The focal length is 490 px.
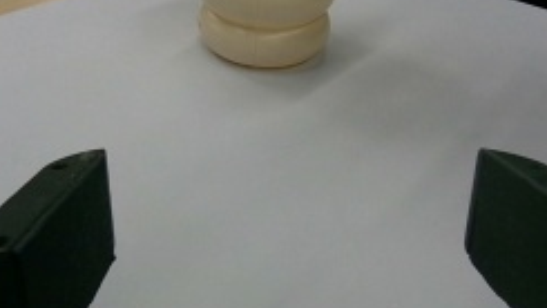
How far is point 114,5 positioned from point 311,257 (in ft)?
1.027

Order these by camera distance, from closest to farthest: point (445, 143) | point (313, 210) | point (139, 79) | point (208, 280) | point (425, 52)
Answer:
point (208, 280) → point (313, 210) → point (445, 143) → point (139, 79) → point (425, 52)

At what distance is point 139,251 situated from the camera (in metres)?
0.230

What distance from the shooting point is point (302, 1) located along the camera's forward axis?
1.073 feet

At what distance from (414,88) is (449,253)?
153 millimetres

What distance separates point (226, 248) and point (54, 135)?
0.441ft

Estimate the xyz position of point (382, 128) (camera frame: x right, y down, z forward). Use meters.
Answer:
(0.071, -0.017, 0.321)

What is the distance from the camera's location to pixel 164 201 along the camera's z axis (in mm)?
256

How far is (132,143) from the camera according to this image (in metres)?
0.288

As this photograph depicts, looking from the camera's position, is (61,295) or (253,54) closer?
(61,295)

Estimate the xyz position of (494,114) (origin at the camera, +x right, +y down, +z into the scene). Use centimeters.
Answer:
(15.4, -2.8, 34.4)

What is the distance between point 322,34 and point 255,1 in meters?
0.066

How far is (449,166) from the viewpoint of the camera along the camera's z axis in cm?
29.9

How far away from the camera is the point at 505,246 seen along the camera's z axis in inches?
3.70

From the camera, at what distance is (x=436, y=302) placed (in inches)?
8.84

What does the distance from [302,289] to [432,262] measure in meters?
0.067

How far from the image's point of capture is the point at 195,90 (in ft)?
1.107

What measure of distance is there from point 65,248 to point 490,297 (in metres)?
0.210

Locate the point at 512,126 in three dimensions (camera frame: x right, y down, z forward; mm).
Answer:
(162, -19, 337)

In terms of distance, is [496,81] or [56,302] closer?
[56,302]

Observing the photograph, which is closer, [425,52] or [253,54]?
[253,54]

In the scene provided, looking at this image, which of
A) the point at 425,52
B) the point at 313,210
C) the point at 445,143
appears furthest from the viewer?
the point at 425,52

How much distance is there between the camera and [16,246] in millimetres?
62
